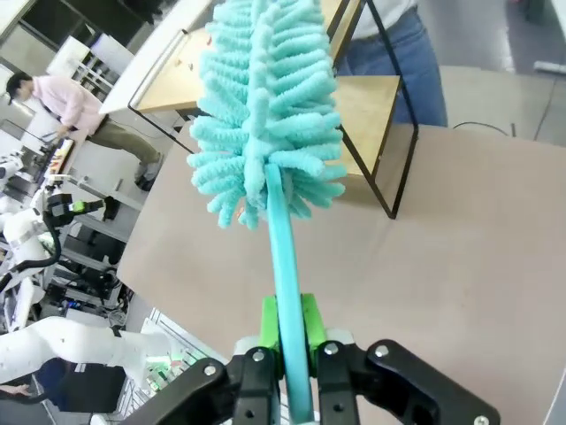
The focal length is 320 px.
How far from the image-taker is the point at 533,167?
16.34 inches

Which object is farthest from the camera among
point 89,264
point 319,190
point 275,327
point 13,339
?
point 89,264

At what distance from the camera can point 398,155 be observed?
61.1 centimetres

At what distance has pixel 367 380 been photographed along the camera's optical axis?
9.5 centimetres

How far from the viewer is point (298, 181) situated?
0.154 metres

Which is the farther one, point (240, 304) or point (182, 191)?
point (182, 191)

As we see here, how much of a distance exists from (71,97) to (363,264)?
1923mm

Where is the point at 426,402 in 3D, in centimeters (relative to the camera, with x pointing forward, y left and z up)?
(7.6, -4.3, -5.2)

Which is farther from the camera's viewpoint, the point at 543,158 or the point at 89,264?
the point at 89,264

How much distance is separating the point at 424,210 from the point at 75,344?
0.791 metres

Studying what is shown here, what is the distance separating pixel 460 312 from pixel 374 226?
23.1cm

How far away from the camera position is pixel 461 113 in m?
1.322

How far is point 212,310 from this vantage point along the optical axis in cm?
70.5

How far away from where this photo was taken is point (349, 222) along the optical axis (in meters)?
0.629

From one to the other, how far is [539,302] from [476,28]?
5.958ft

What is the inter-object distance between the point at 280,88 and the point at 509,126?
1.489 m

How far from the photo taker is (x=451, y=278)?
461 millimetres

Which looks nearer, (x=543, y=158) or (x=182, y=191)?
(x=543, y=158)

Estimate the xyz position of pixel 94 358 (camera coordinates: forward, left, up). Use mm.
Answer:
(646, 445, -328)

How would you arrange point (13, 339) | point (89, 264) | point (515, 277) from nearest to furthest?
point (515, 277), point (13, 339), point (89, 264)

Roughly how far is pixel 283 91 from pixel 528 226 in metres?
0.471

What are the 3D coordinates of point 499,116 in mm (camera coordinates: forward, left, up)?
(1189, -1027, 491)

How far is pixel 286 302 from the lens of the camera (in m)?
0.120
